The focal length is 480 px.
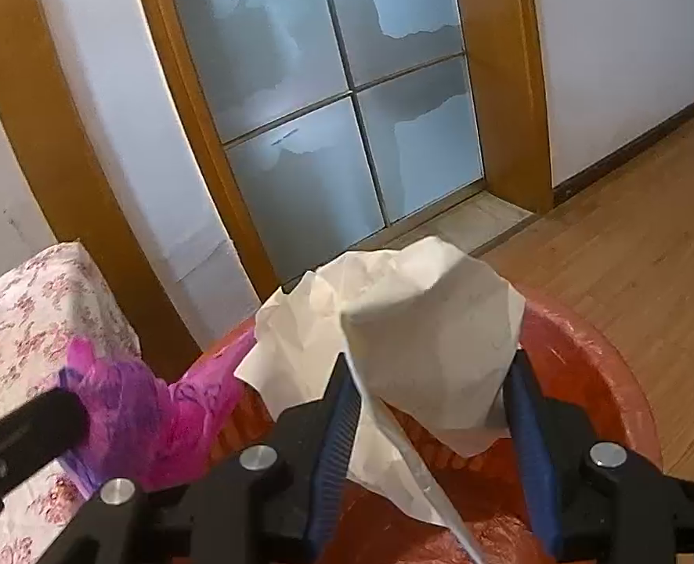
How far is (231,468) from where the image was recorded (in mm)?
81

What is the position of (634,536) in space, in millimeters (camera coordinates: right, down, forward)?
(39, 38, 53)

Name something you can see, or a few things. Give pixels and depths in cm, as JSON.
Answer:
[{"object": "pink bag", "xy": [154, 420], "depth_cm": 15.9}, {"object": "crumpled white paper", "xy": [430, 334], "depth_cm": 10.6}]

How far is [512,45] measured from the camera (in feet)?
4.217

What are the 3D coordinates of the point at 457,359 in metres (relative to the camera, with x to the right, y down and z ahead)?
(0.025, 0.018, 0.109)

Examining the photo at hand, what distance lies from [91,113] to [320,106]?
0.732 metres

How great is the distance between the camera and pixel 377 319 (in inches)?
4.08

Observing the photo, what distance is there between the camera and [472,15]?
4.463ft

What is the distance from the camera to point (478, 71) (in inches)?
58.30

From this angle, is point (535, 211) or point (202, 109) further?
point (535, 211)

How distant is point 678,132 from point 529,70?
3.729 feet

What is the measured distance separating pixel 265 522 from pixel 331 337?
0.075 meters

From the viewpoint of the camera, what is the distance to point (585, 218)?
1.518 meters

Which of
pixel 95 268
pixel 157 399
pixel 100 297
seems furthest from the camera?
pixel 95 268

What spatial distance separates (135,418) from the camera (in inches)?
5.84

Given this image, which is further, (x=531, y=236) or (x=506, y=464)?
(x=531, y=236)

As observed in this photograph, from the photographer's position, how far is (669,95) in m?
1.702

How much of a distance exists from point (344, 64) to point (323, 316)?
54.16 inches
